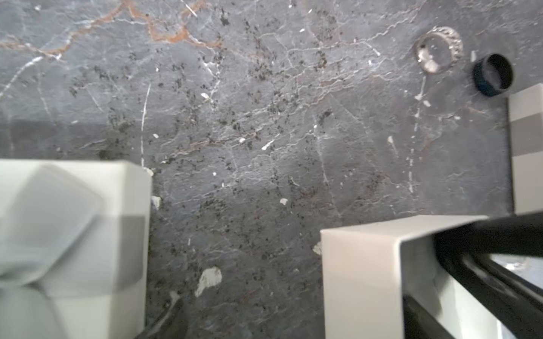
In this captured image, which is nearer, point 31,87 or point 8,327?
point 8,327

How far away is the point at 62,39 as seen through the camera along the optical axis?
117 mm

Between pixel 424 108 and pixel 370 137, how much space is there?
0.038 metres

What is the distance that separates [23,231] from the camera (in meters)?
0.073

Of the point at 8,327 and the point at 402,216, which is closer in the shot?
the point at 8,327

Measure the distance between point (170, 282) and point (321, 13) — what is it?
0.143 metres

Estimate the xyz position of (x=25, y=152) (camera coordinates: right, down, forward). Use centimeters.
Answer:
(-9.7, -0.6, 11.0)

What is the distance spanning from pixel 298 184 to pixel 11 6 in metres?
0.140

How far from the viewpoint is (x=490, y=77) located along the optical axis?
0.144 metres

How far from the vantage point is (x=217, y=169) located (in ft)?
0.387

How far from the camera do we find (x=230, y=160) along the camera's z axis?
0.392 feet

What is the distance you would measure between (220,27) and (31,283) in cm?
11.5

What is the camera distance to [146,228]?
0.345ft

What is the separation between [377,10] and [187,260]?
0.516 feet

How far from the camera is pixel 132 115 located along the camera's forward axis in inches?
4.59

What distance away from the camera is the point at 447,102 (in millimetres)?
139

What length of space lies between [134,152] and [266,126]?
58mm

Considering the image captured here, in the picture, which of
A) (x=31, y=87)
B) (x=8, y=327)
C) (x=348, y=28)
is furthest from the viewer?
(x=348, y=28)

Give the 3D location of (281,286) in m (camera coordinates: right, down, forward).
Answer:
(0.005, 0.050, 0.115)

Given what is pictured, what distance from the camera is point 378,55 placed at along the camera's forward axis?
0.137m

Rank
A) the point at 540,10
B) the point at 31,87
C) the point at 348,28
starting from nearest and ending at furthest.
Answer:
the point at 31,87
the point at 348,28
the point at 540,10

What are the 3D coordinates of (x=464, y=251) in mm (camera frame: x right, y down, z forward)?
(75, 30, 92)
